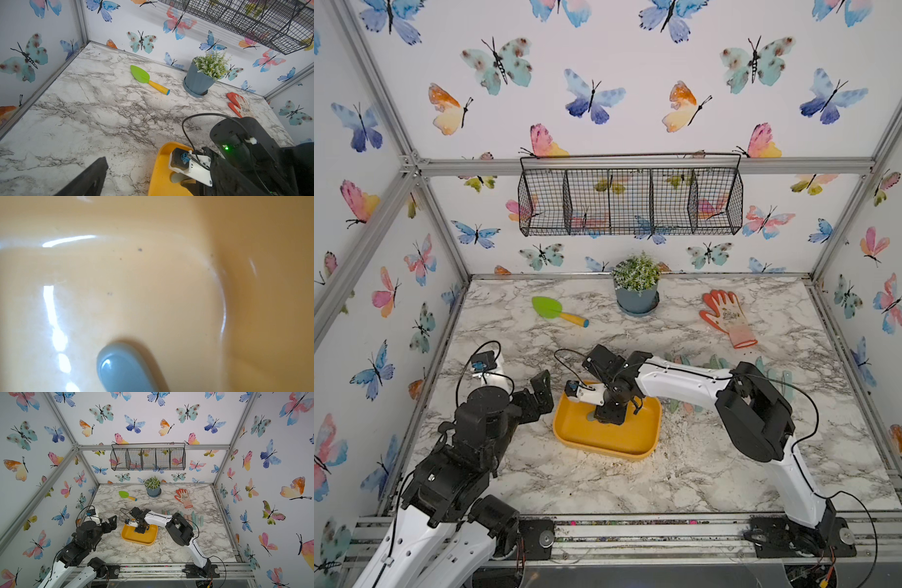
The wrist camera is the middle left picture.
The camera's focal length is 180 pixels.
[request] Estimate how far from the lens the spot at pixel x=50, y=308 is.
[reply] About 8.7 cm.
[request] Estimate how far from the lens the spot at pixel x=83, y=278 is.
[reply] About 8.9 cm.
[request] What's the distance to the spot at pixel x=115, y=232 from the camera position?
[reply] The camera is 9.0 cm from the spot at pixel x=115, y=232.
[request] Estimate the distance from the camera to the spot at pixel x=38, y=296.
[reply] Approximately 8.7 cm.
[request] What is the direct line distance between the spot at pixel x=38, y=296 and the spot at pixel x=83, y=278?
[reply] I get 2.4 cm.
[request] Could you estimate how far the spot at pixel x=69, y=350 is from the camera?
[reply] I'd say 8.8 cm.
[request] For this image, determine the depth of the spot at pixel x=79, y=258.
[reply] Estimated at 8.8 cm.
